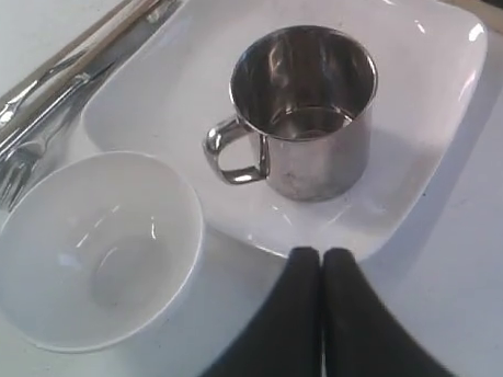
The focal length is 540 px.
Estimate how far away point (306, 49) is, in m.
0.326
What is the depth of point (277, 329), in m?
0.085
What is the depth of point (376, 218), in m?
0.333
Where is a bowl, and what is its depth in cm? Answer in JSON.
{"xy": [99, 250], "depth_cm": 31.4}
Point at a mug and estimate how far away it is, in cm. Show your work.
Pixel: (306, 80)
Opposite edges: (276, 191), (316, 27)
Apparent span = sqrt((316 - 276)^2 + (191 - 27)^2) = 169 px
Real span ≈ 10.2 cm
Depth = focal length * real span / apparent span = 540 * 10.2 / 169 = 32.6 cm
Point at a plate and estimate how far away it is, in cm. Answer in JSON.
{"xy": [157, 107], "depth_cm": 39.2}
